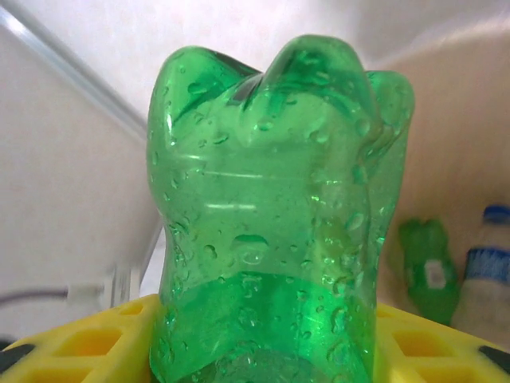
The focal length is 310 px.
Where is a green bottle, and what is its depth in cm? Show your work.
Location: (431, 274)
Edges: (406, 276), (454, 267)
Apparent size = sqrt((454 - 406)**2 + (276 - 267)**2) = 49 px
Physical size ~ 5.9 cm
Distance = focal length * physical size / apparent size = 310 * 5.9 / 49 = 37.3 cm
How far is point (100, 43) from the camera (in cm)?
61.5
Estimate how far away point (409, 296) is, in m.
0.406
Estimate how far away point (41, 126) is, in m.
0.638
